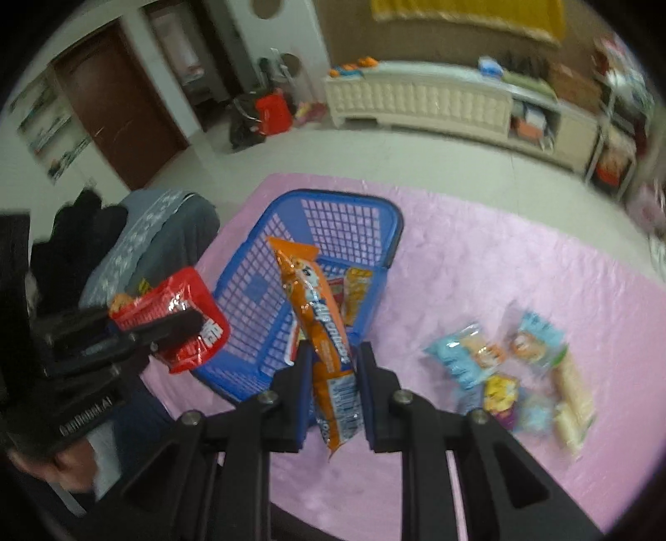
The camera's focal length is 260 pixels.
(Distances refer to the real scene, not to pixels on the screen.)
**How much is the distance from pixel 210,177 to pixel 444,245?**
68.7 inches

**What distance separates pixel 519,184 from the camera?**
36.7 inches

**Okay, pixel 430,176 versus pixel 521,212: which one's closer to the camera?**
pixel 521,212

